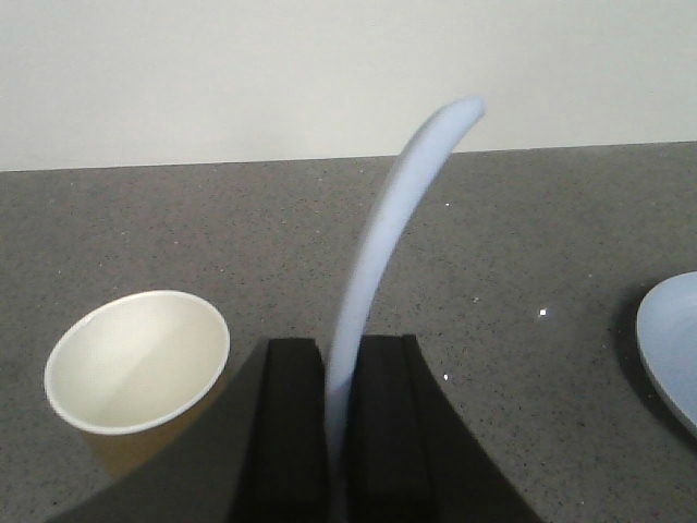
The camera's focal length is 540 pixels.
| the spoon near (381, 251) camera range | 105 mm |
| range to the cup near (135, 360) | 325 mm |
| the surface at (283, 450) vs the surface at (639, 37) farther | the surface at (639, 37) |
